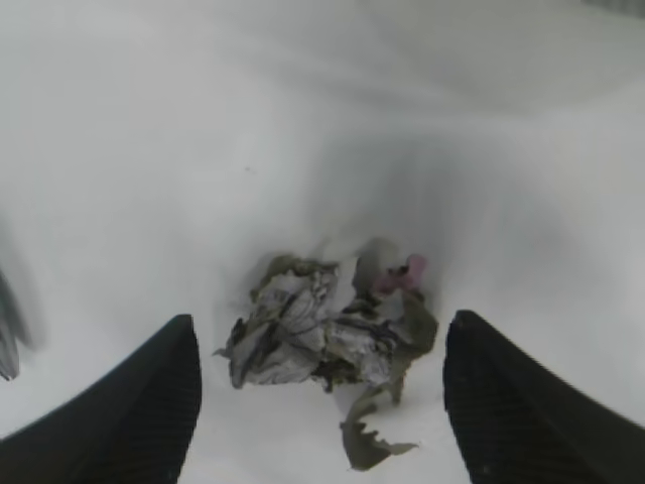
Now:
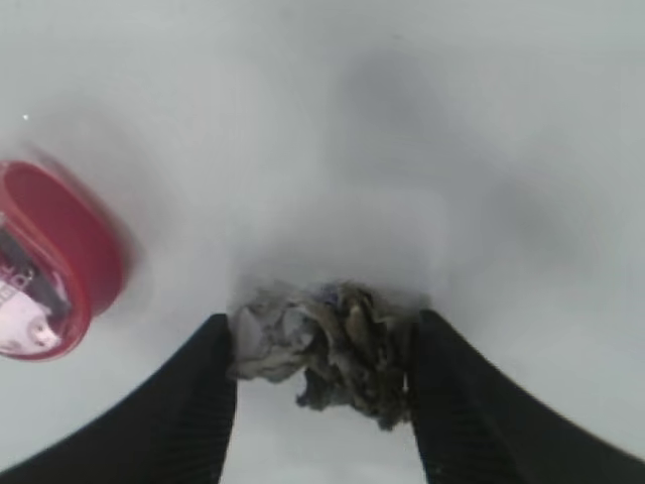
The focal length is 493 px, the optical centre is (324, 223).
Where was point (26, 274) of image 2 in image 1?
out of view
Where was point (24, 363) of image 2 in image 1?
out of view
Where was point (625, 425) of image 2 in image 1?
out of view
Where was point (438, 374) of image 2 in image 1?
on the gripper
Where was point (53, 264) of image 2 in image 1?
out of view
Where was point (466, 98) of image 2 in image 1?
out of view
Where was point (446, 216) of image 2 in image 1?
out of view
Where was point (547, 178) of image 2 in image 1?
out of view
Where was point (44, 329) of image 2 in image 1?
out of view
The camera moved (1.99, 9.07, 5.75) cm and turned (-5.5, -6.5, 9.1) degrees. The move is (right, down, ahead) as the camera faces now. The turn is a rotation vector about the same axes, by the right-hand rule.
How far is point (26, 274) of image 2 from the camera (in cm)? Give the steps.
Same point in image 1: out of view, so can't triangulate
Depth ≈ 10.4 cm
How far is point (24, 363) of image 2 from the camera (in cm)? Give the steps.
Same point in image 1: out of view, so can't triangulate
Depth ≈ 13.6 cm
